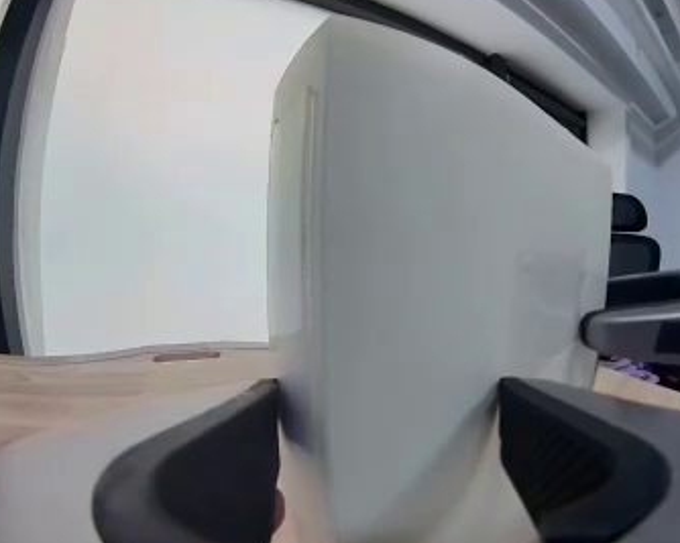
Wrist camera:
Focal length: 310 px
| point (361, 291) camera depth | 0.07 m |
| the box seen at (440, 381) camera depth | 0.08 m |
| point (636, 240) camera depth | 0.92 m |
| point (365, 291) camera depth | 0.07 m |
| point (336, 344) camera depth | 0.07 m |
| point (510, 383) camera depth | 0.08 m |
